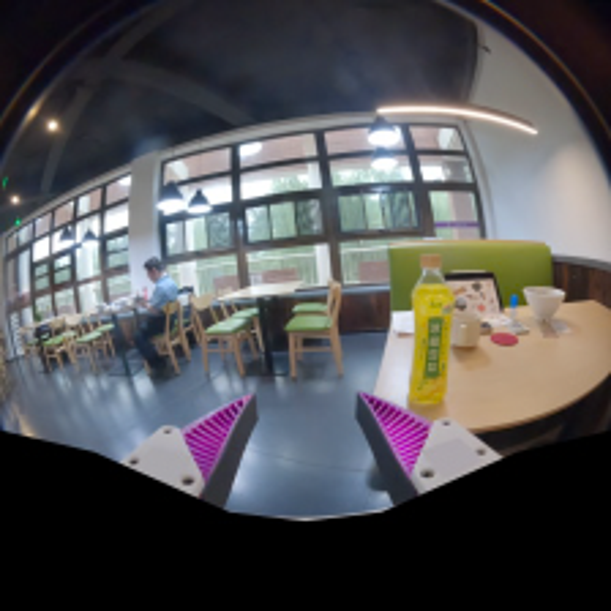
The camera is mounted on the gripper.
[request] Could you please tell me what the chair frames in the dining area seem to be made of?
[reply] The chair frames seem to be made of light-coloured wood.
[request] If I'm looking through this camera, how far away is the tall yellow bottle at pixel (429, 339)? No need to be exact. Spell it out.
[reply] One foot
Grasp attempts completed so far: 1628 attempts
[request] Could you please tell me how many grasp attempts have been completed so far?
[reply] 1628 attempts
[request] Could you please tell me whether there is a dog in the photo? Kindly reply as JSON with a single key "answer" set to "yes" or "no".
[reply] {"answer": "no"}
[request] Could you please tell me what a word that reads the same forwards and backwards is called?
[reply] A palindrome
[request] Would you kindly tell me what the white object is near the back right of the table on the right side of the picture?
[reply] It is a white bowl or cup.
